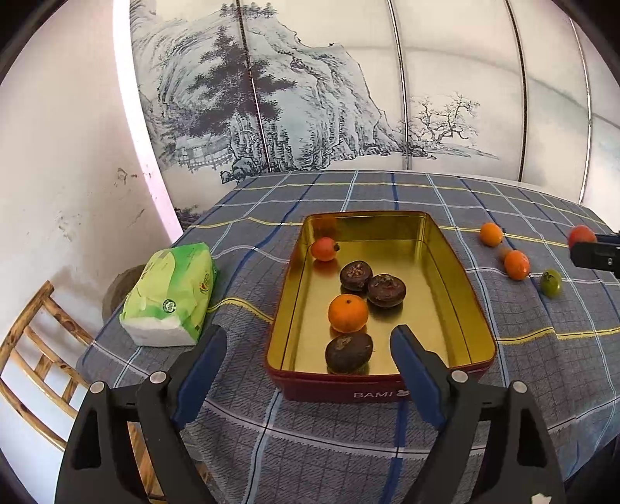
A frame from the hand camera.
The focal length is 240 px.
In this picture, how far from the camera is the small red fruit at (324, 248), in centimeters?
30.4 cm
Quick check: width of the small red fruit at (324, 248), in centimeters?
3.6 cm
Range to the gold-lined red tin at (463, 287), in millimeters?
196 mm
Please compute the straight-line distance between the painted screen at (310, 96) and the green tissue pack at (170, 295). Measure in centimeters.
72.6 cm
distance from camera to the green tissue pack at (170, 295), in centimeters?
22.8 cm
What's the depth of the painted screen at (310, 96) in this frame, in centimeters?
64.0 cm
